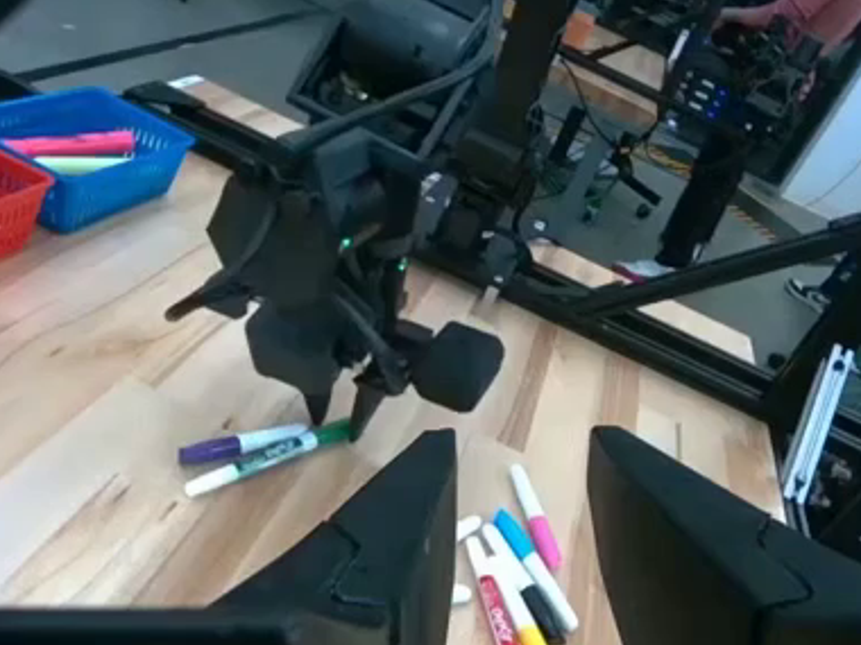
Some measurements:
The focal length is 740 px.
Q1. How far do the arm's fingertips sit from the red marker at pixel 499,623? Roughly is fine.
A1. The red marker at pixel 499,623 is located 34cm from the end effector's fingertips.

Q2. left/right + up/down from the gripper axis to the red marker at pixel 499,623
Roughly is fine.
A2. The alignment correction needed for the red marker at pixel 499,623 in gripper coordinates is 1cm to the right and 24cm down.

